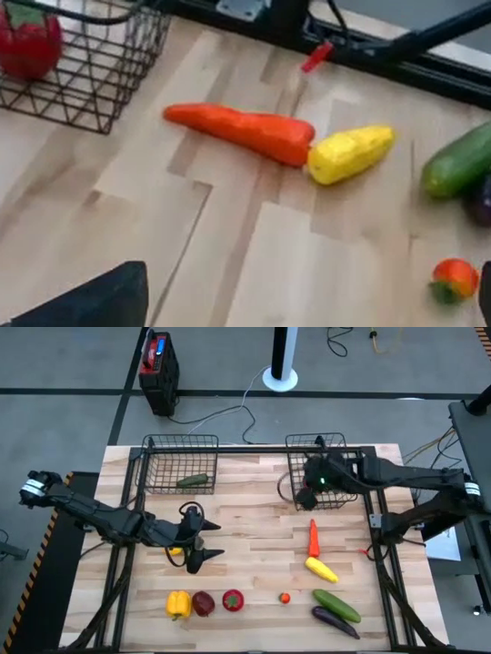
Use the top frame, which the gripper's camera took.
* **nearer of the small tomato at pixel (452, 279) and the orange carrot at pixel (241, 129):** The small tomato
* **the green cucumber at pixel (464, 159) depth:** 0.466 m
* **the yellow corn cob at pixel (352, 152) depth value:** 0.438 m
